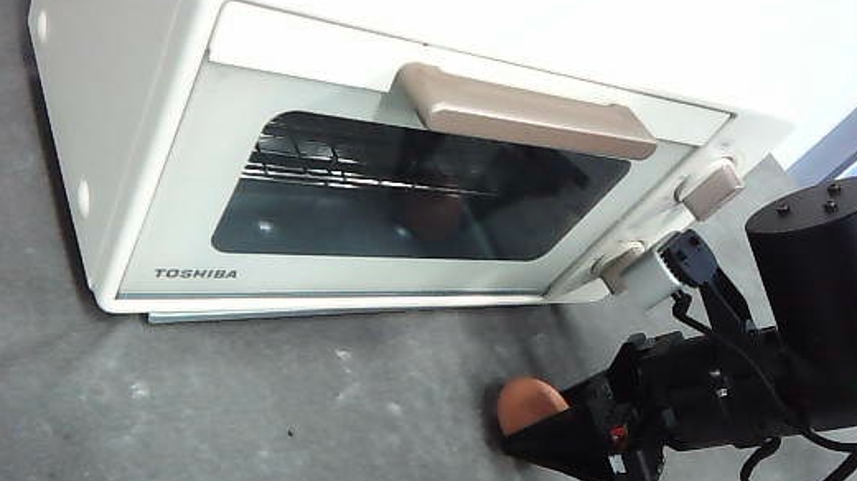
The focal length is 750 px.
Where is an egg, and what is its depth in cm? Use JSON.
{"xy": [528, 399], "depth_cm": 45.8}
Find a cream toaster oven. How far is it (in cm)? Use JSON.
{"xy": [330, 98], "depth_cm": 28.6}
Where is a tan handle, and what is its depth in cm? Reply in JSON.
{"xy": [455, 106], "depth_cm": 27.7}
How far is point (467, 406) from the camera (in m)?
0.473
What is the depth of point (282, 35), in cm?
25.1
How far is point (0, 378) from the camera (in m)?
0.340
